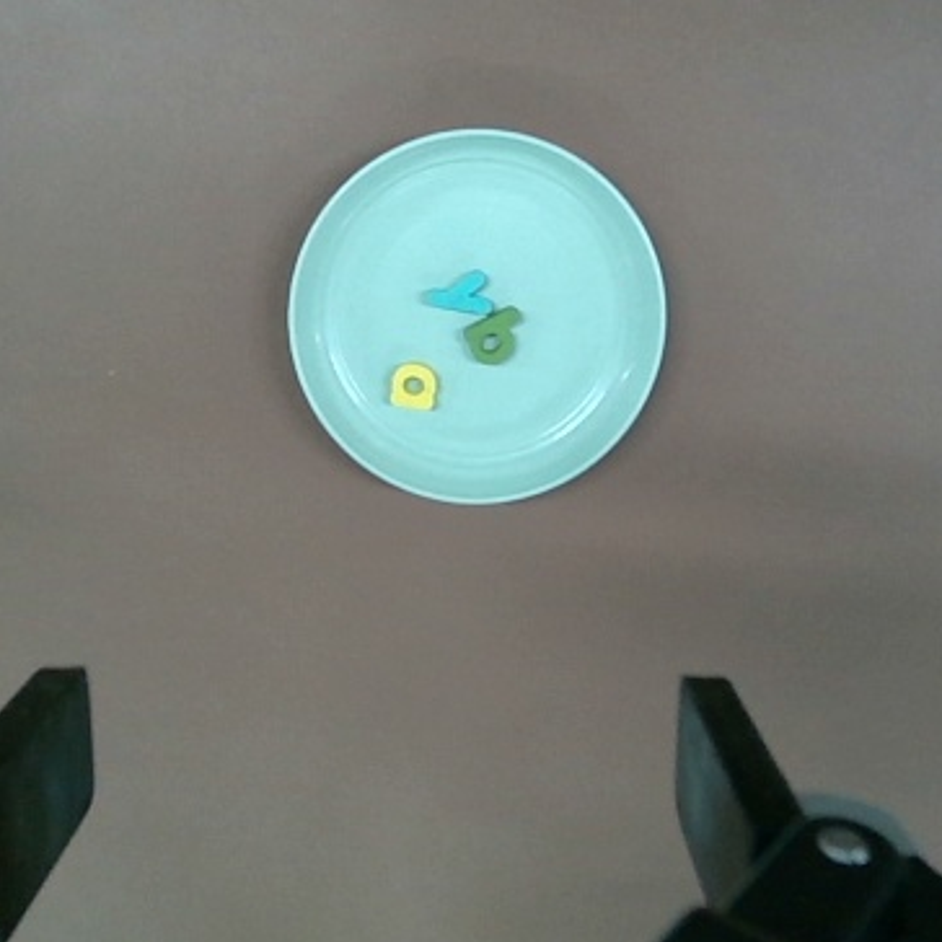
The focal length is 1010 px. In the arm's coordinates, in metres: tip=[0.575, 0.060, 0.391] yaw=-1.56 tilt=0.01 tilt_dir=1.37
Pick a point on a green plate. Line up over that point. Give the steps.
Green plate: pixel (570, 262)
Spot straight below the gripper: (442, 362)
Gap right in the picture: about 0.071 m
Gap up in the picture: about 0.053 m
Picture right, in the arm's axes = (cos(yaw), sin(yaw)) = (cos(-1.56), sin(-1.56)) = (0.011, -1.000)
Picture up, in the arm's axes = (-sin(yaw), cos(yaw)) = (1.000, 0.011)
Move = gap right * picture right + gap up * picture up = 0.071 * (0.011, -1.000) + 0.053 * (1.000, 0.011) = (0.054, -0.070) m
Goal = tip + move = (0.575, 0.060) + (0.054, -0.070) = (0.629, -0.010) m
Distance to move = sqrt(0.054^2 + (-0.070)^2) = 0.088 m
Already lined up (within 0.02 m)? 0.088 >= 0.02, so no
